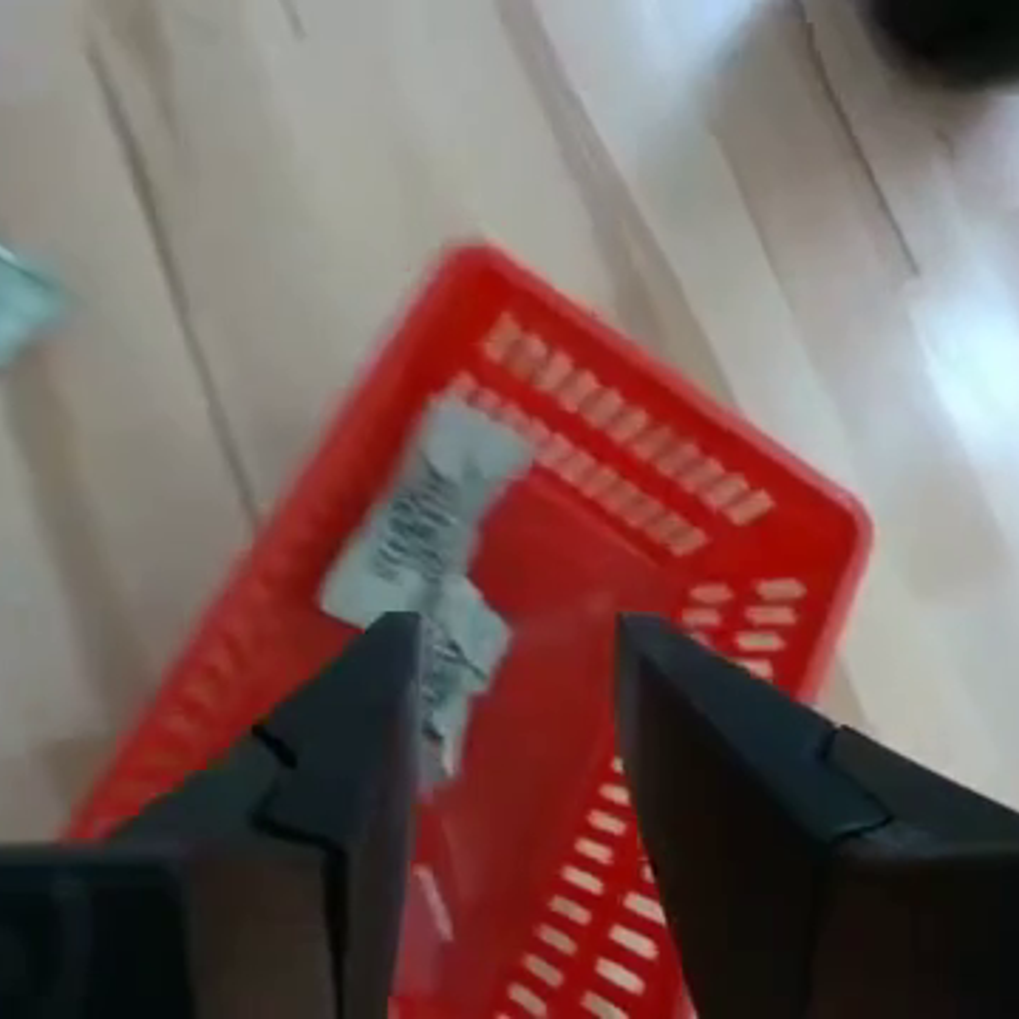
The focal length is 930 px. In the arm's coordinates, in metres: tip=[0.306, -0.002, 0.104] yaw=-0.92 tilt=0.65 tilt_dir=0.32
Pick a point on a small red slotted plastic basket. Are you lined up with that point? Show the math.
Small red slotted plastic basket: pixel (666, 519)
Spot straight below the gripper: (380, 700)
Error right in the picture ~ 0.070 m
Error up in the picture ~ 0.045 m
Picture right, in the arm's axes = (cos(yaw), sin(yaw)) = (cos(-0.92), sin(-0.92)) = (0.606, -0.796)
Picture up, in the arm's axes = (-sin(yaw), cos(yaw)) = (0.796, 0.606)
Move = error right * picture right + error up * picture up = 0.070 * (0.606, -0.796) + 0.045 * (0.796, 0.606) = (0.078, -0.028) m
Goal = tip + move = (0.306, -0.002) + (0.078, -0.028) = (0.384, -0.030) m
Length of the move = sqrt(0.078**2 + (-0.028)**2) = 0.083 m
Lined up (within 0.02 m)? 0.083 >= 0.02, so no
